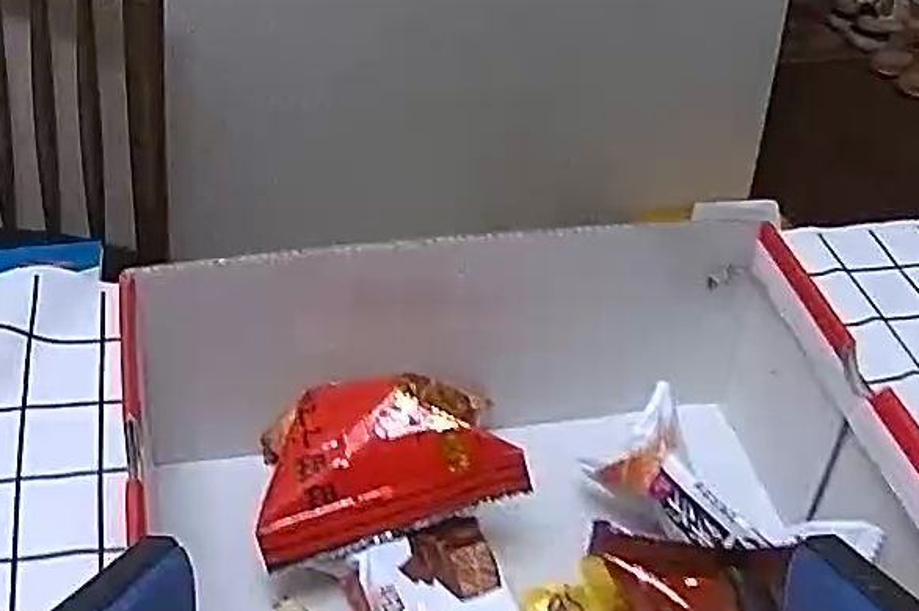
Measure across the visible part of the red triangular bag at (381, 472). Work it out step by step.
Physical size ≈ 6.0 cm
Opposite edges: (354, 381), (400, 533)
Size in pixels = √((400 - 354)² + (533 - 381)²) = 159 px
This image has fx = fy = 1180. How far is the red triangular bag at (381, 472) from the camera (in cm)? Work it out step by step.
Distance = focal length · physical size / size in pixels = 1180 · 6.0 / 159 = 44.5 cm
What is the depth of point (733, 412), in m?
0.538
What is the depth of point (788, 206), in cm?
215.5
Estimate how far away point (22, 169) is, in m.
1.158
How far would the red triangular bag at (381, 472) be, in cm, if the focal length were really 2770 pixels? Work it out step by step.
Distance = focal length · physical size / size in pixels = 2770 · 6.0 / 159 = 104.5 cm
